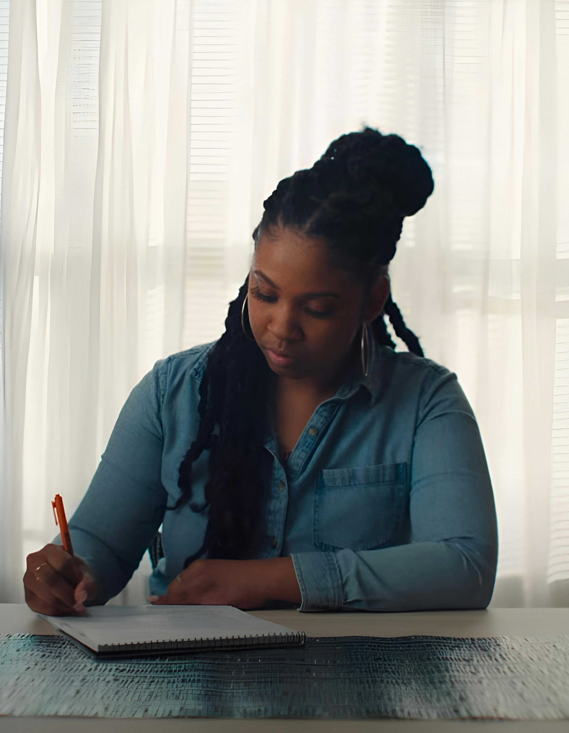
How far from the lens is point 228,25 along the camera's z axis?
1.50m

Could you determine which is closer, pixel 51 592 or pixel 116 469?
pixel 51 592

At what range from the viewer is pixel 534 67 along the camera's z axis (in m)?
1.50

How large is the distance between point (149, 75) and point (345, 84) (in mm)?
455

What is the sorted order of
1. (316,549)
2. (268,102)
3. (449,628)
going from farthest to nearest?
(268,102)
(316,549)
(449,628)

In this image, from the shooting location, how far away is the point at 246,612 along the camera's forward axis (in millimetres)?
790

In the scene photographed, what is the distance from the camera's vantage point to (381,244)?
1136 millimetres

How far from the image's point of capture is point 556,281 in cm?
150

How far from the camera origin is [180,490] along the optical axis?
1.11 metres

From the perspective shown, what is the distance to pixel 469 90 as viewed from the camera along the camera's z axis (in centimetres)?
150

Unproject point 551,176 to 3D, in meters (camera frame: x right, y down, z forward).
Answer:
(0.62, -0.44, 1.49)

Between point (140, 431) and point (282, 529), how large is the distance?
0.98 feet

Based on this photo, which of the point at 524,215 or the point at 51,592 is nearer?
the point at 51,592

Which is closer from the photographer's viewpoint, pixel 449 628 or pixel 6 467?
pixel 449 628

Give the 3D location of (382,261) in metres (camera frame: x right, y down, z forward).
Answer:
(0.18, -0.19, 1.16)

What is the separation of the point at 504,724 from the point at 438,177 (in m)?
1.28

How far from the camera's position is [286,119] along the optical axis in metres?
1.47

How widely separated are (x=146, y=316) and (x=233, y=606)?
829 millimetres

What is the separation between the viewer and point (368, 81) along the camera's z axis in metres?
1.49

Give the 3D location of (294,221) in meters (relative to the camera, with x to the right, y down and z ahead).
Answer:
(0.02, -0.25, 1.10)

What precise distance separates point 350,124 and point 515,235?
0.47 meters

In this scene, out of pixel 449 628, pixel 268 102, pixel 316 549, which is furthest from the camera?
pixel 268 102

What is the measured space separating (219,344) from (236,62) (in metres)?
0.73
